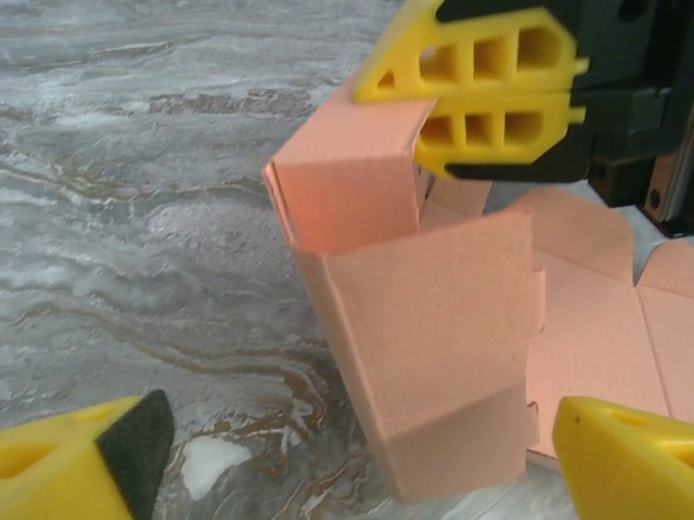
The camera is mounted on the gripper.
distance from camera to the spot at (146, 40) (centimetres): 34.5
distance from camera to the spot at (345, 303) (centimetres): 8.2
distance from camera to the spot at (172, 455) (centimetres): 14.1
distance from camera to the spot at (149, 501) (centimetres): 8.5
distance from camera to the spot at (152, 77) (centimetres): 30.6
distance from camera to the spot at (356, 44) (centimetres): 44.4
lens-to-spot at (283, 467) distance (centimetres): 14.6
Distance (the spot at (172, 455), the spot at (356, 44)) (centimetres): 42.6
